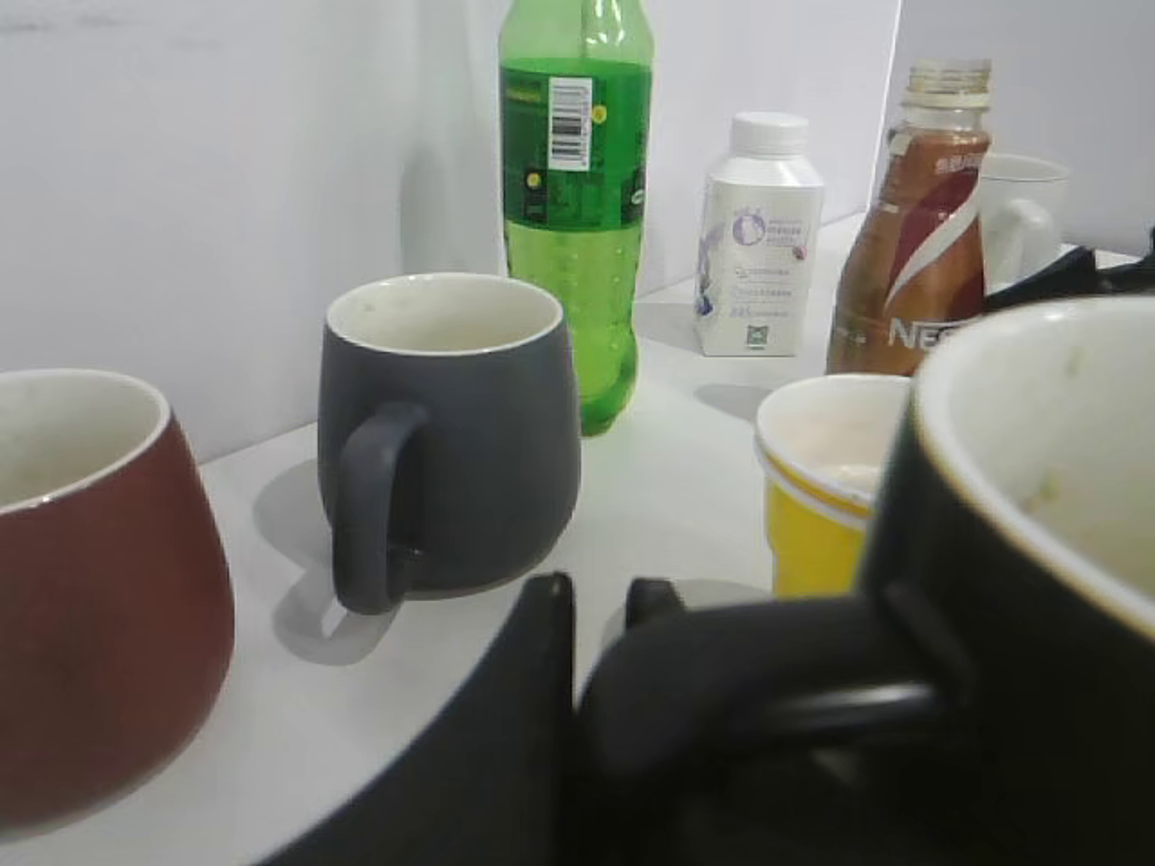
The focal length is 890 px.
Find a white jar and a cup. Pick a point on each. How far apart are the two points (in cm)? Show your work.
White jar: pixel (764, 190), depth ~ 44.1 cm
Cup: pixel (114, 576), depth ~ 19.7 cm
Gap across the image ~ 24.1 cm
Depth gap = 44.1 - 19.7 = 24.4 cm
Distance = sqrt(gap across the image**2 + depth gap**2) = sqrt(24.1**2 + 24.4**2) = 34.3 cm
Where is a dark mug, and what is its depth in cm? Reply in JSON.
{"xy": [446, 432], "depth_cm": 26.3}
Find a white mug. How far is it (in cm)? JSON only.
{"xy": [1020, 188], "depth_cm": 49.4}
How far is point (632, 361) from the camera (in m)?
0.40
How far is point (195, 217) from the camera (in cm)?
33.8
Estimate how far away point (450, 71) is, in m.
0.41
